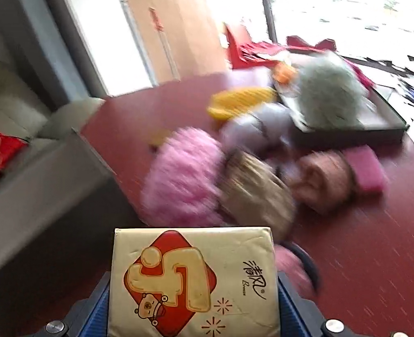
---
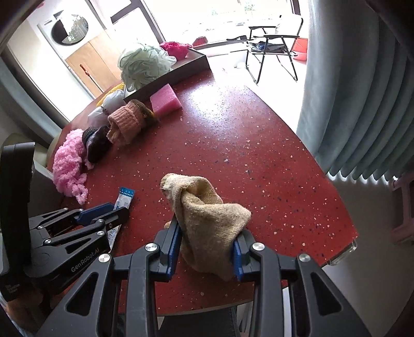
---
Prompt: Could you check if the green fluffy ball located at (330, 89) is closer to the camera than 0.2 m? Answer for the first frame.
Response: no

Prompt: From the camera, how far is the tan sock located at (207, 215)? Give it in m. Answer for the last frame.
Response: Somewhere near 0.088 m.

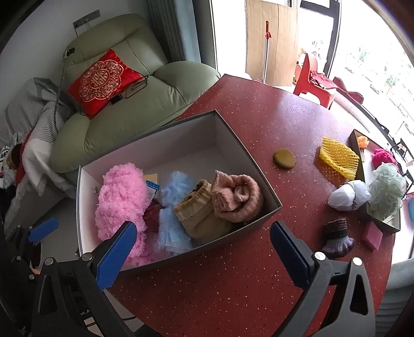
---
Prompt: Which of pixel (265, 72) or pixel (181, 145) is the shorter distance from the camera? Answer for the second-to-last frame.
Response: I'd say pixel (181, 145).

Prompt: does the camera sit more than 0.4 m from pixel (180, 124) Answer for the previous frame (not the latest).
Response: no

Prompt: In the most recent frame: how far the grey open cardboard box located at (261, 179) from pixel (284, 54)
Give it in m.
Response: Just about 1.641 m.

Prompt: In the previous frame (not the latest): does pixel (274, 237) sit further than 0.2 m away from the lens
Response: no

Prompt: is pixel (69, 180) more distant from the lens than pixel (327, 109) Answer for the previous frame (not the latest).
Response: no

